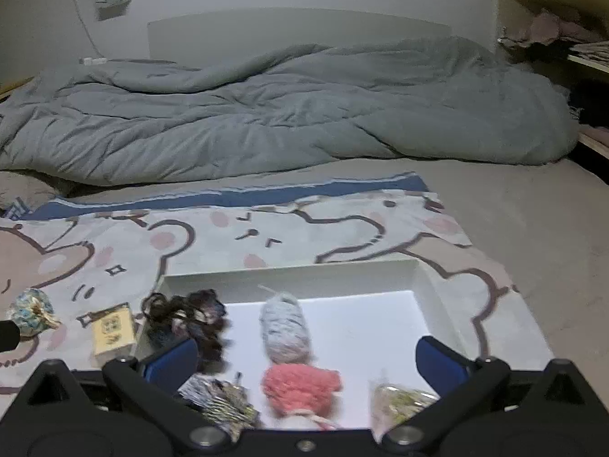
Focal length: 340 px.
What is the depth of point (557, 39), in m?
0.784
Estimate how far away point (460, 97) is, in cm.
85.8
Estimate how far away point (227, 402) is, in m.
0.259
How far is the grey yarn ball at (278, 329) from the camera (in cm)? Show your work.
True span ≈ 4.7 cm
Endpoints: (261, 333), (307, 325)
Apparent span = √((307 − 261)² + (333 − 325)²) = 47 px
Distance from the camera = focal length × true span / apparent span = 340 × 4.7 / 47 = 34.0 cm
